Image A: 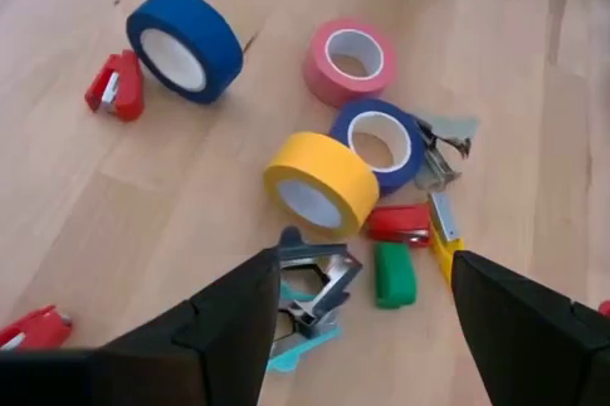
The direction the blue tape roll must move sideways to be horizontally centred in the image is right.
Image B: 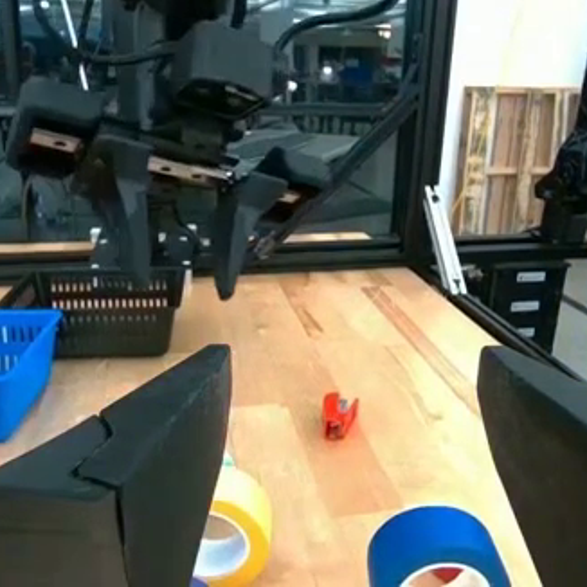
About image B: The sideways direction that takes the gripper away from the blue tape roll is left.
